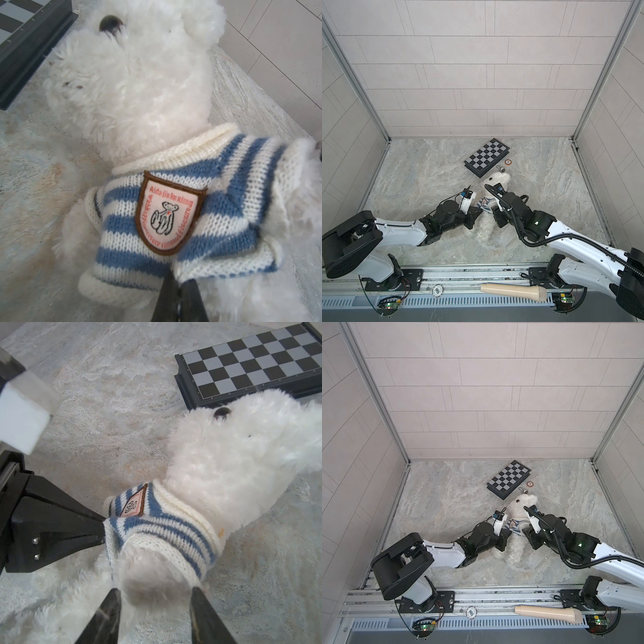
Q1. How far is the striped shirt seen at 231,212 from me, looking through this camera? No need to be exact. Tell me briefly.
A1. In this image, the depth of the striped shirt seen at 231,212 is roughly 77mm.

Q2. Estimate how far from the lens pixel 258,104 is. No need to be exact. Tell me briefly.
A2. The estimated depth of pixel 258,104 from the camera is 440mm.

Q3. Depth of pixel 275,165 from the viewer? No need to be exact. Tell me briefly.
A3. Measured from the camera, pixel 275,165 is 74mm away.

